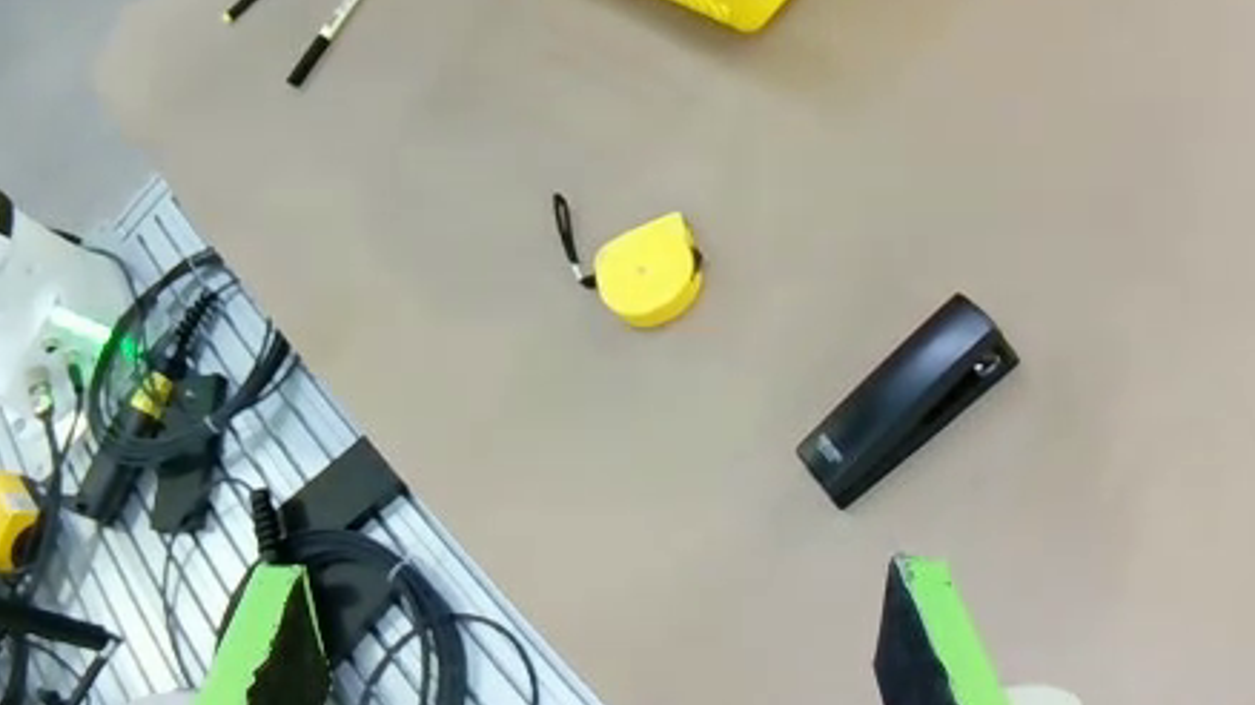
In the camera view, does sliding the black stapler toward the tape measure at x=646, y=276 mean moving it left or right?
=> Left
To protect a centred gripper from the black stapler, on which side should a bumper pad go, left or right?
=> Right
